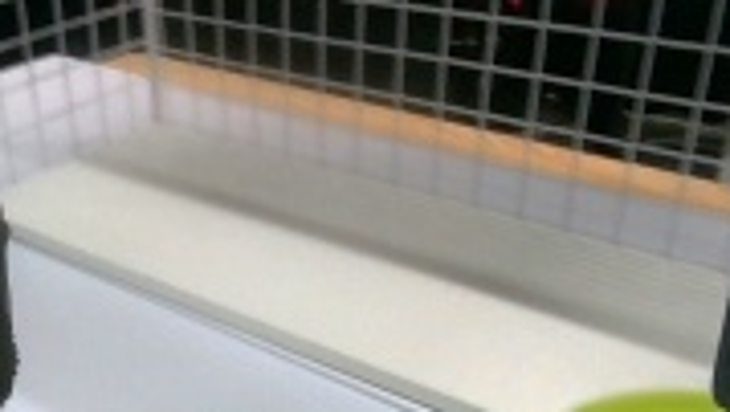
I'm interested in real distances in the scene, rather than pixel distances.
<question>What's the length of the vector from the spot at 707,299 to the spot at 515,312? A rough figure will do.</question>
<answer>Around 9 cm</answer>
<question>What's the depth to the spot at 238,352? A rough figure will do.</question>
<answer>Around 39 cm</answer>
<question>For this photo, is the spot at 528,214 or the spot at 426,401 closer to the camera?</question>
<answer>The spot at 426,401</answer>
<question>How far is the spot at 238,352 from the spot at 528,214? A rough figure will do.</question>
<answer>Around 20 cm</answer>
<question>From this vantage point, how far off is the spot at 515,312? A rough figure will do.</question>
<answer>Around 40 cm</answer>
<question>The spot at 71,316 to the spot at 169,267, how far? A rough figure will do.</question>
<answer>Around 5 cm</answer>
